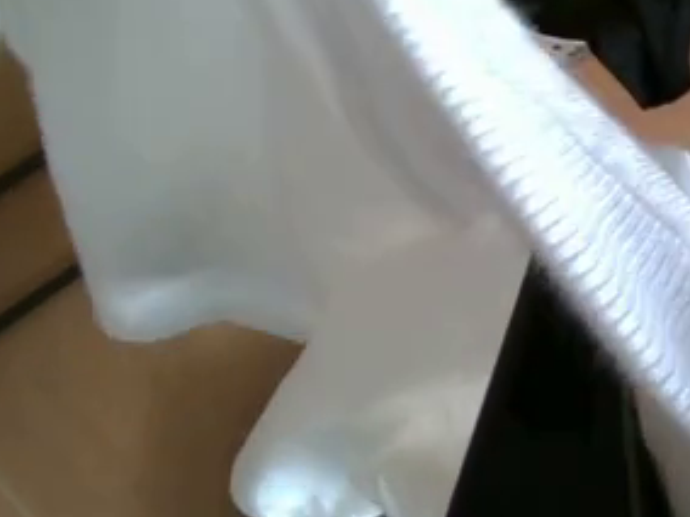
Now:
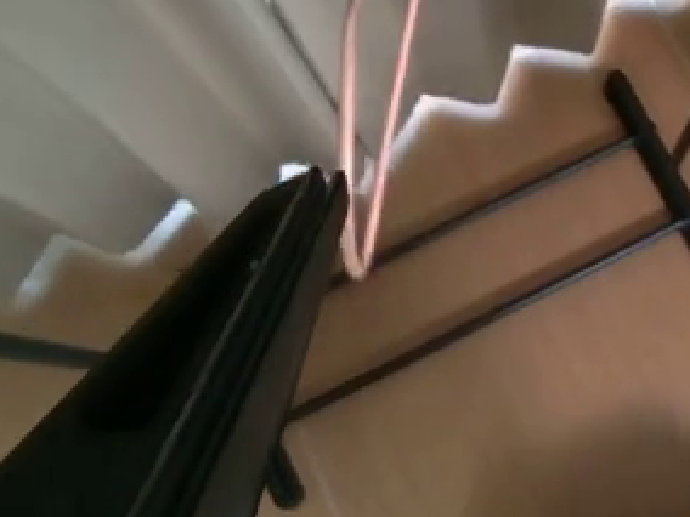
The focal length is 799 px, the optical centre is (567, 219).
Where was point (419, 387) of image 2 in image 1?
[65, 324]
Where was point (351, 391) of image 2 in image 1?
out of view
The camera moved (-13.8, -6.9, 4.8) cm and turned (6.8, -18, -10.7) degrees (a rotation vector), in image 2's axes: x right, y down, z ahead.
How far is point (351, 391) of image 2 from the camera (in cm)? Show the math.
Same point in image 1: out of view, so can't triangulate
Depth ≈ 125.0 cm
